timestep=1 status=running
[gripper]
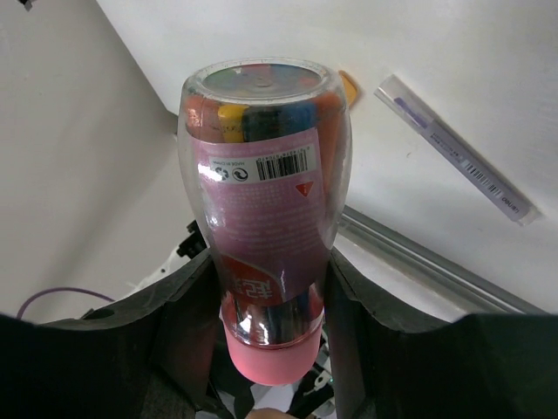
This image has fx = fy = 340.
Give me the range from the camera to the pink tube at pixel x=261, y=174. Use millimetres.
roughly 85 mm
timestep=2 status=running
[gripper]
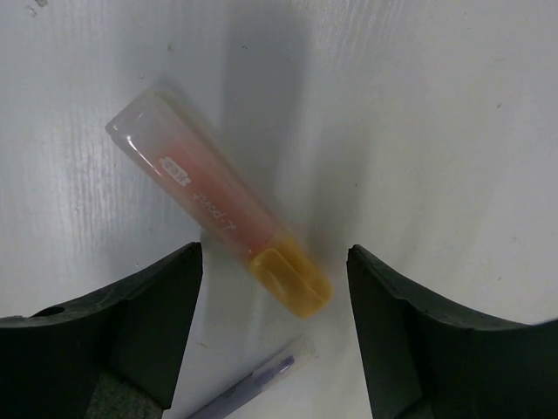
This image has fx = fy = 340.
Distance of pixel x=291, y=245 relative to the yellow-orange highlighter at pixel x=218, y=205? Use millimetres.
roughly 37 mm
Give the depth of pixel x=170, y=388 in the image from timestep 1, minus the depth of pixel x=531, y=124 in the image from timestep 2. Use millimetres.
-62 mm
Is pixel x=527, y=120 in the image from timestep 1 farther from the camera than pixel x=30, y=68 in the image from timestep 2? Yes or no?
yes
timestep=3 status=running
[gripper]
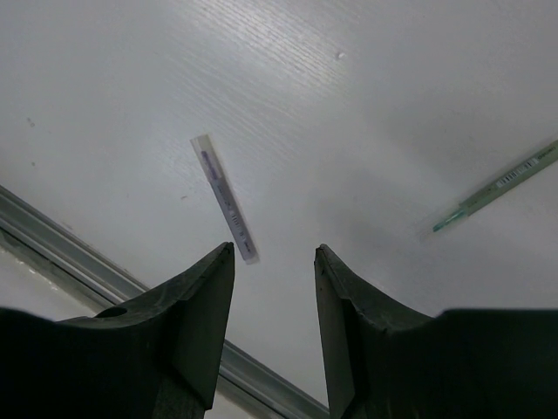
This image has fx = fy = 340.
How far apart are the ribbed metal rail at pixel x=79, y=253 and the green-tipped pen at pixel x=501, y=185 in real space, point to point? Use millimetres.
roughly 391 mm
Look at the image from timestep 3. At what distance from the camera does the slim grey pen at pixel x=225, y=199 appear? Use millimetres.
roughly 292 mm
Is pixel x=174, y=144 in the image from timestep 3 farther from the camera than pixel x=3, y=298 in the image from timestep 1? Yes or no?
no
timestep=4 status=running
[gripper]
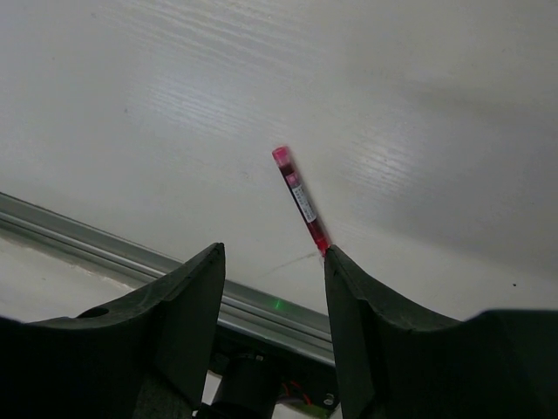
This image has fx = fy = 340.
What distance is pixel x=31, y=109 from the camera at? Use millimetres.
roughly 272 mm
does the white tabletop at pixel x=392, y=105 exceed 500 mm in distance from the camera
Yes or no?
no
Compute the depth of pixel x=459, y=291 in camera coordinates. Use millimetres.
roughly 265 mm
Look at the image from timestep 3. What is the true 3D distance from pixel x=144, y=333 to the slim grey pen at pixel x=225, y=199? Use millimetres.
roughly 237 mm
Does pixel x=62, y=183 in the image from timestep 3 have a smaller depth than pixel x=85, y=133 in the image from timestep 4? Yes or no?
no
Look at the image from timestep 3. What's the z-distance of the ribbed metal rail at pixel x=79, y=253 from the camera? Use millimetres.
roughly 354 mm
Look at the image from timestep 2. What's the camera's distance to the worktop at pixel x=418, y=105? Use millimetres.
roughly 133 mm
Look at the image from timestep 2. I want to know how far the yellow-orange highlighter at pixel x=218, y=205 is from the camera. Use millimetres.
roughly 135 mm
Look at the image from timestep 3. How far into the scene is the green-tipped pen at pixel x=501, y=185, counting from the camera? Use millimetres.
roughly 241 mm
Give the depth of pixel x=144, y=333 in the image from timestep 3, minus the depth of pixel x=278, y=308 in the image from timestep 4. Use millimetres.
-274 mm
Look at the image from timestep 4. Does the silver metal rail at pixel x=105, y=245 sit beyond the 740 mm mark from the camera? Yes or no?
no
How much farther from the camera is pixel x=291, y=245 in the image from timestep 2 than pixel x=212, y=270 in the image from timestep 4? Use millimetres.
26 mm
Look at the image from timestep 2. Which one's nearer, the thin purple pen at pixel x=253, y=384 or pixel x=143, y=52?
pixel x=143, y=52
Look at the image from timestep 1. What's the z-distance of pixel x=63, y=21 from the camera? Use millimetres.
roughly 556 mm
